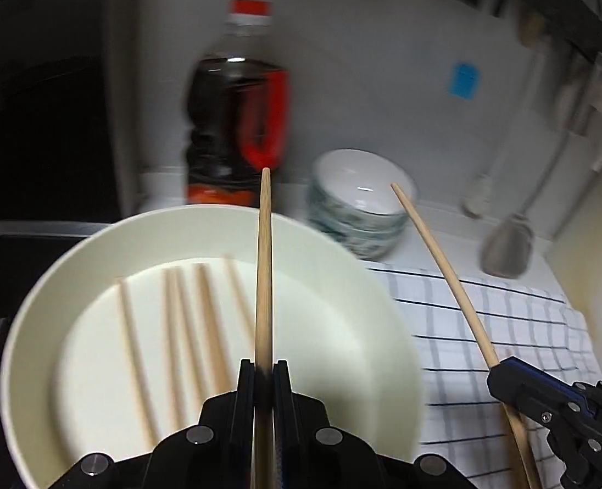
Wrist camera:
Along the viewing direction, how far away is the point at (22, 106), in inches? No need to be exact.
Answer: Approximately 9 in
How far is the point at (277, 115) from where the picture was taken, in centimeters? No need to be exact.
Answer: Approximately 28 cm
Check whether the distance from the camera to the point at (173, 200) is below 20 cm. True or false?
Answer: False
